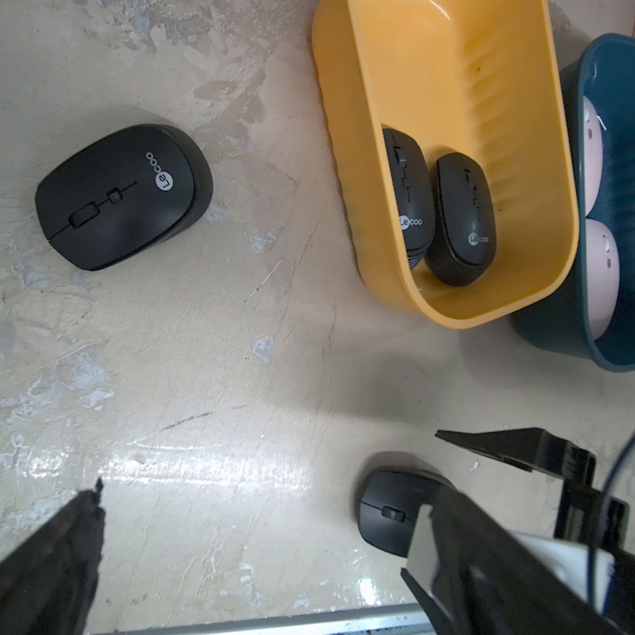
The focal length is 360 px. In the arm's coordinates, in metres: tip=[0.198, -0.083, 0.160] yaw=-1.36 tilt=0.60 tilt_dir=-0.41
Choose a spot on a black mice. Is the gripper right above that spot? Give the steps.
Black mice: at (128, 192)
Going straight down, the gripper lands at: (195, 395)
Offset right in the picture ≈ -0.039 m
Offset up in the picture ≈ 0.110 m
Picture right, in the arm's axes = (cos(yaw), sin(yaw)) = (cos(-1.36), sin(-1.36)) = (0.209, -0.978)
Picture up, in the arm's axes = (-sin(yaw), cos(yaw)) = (0.978, 0.209)
Move = offset right × picture right + offset up × picture up = -0.039 × (0.209, -0.978) + 0.110 × (0.978, 0.209) = (0.099, 0.061) m
Target = tip + move = (0.198, -0.083) + (0.099, 0.061) = (0.297, -0.022) m
Distance to move = √(0.099² + 0.061²) = 0.116 m
Lined up (within 0.02 m)? 0.116 ≥ 0.02, so no
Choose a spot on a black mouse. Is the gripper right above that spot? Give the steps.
Black mouse: at (463, 250)
Going straight down, the gripper lands at: (195, 395)
Offset right in the picture ≈ 0.192 m
Offset up in the picture ≈ 0.092 m
Picture right, in the arm's axes = (cos(yaw), sin(yaw)) = (cos(-1.36), sin(-1.36)) = (0.209, -0.978)
Picture up, in the arm's axes = (-sin(yaw), cos(yaw)) = (0.978, 0.209)
Move = offset right × picture right + offset up × picture up = 0.192 × (0.209, -0.978) + 0.092 × (0.978, 0.209) = (0.130, -0.169) m
Target = tip + move = (0.198, -0.083) + (0.130, -0.169) = (0.328, -0.252) m
Distance to move = √(0.130² + (-0.169)²) = 0.213 m
Lined up (within 0.02 m)? 0.213 ≥ 0.02, so no
